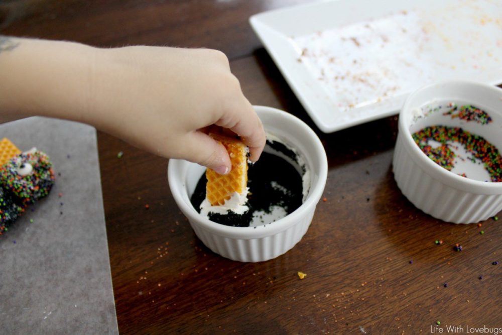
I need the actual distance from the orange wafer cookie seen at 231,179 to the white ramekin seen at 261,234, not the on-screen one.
0.03m

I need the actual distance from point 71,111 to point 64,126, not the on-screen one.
0.18m

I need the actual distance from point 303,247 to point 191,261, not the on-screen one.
0.07m

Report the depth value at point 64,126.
0.40m

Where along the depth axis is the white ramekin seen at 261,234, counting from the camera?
0.28m

